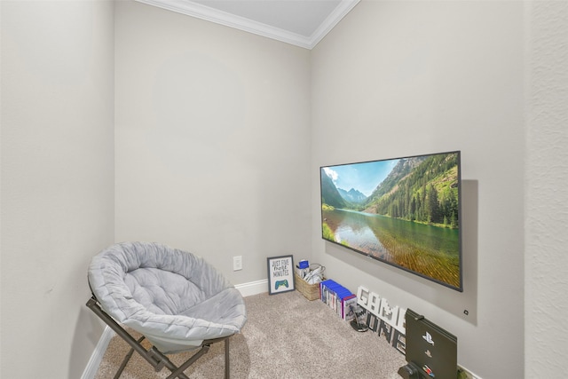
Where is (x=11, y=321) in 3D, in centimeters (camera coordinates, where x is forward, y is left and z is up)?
(78, 86, -42)

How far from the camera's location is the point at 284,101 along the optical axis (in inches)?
103

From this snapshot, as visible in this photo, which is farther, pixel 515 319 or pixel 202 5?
pixel 202 5

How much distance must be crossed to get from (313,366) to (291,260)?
44.0 inches

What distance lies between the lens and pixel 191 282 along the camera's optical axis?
5.54ft

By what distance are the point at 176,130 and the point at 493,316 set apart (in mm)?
2489

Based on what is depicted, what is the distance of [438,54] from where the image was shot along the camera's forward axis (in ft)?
4.82

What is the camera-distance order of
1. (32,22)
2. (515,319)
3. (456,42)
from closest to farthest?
(32,22), (515,319), (456,42)

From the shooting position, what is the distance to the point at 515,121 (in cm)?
115

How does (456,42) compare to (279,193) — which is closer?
(456,42)

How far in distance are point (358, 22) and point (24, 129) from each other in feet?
7.50

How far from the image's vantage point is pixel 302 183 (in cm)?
270

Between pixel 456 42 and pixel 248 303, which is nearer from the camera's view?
pixel 456 42

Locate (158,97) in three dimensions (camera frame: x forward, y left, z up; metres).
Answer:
(2.11, 1.08, 0.79)

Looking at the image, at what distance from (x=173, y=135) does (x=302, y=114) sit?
1.34 meters

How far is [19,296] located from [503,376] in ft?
6.80

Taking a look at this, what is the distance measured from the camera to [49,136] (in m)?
1.01

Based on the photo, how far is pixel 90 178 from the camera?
1.46 m

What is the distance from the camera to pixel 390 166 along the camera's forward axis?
1.66m

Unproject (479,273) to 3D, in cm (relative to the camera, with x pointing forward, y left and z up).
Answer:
(128, -102, -44)

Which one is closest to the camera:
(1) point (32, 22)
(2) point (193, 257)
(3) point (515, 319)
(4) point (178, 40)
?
(1) point (32, 22)

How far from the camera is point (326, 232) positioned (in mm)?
2377

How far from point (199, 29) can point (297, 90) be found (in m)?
1.09
